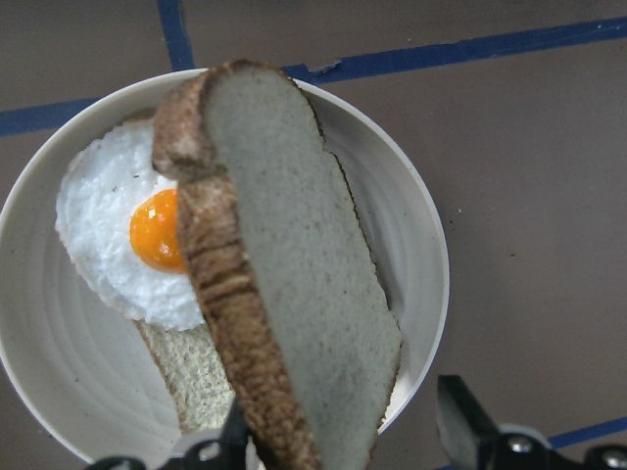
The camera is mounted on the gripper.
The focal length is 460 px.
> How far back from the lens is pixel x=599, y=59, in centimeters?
22.9 cm.
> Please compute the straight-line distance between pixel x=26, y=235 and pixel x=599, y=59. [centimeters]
28.0 cm.
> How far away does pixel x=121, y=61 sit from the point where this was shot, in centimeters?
19.5 cm.
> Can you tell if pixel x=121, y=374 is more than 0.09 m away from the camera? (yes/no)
Yes.
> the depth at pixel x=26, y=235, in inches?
7.3 in.
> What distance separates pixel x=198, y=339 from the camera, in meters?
0.210 m.
